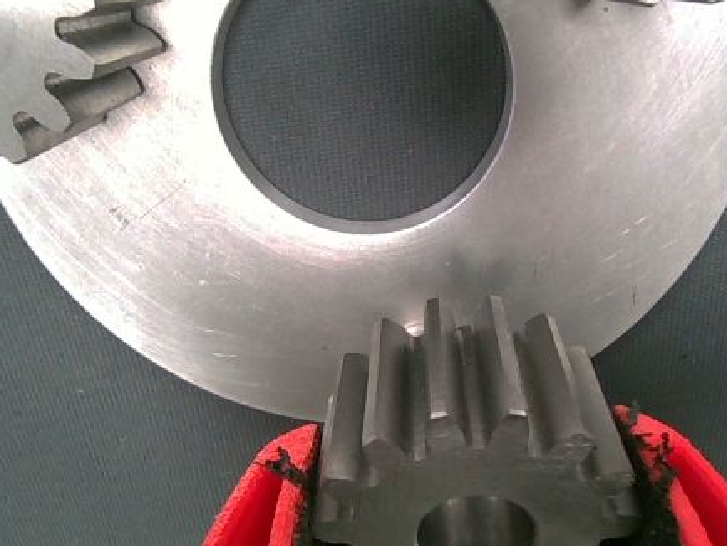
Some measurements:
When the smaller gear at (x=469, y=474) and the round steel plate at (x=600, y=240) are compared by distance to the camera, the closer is the smaller gear.
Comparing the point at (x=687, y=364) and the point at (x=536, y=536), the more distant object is the point at (x=687, y=364).
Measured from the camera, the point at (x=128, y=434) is 15.1 cm away.
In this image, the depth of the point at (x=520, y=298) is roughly 12.3 cm.
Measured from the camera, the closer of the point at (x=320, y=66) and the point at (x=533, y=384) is the point at (x=533, y=384).
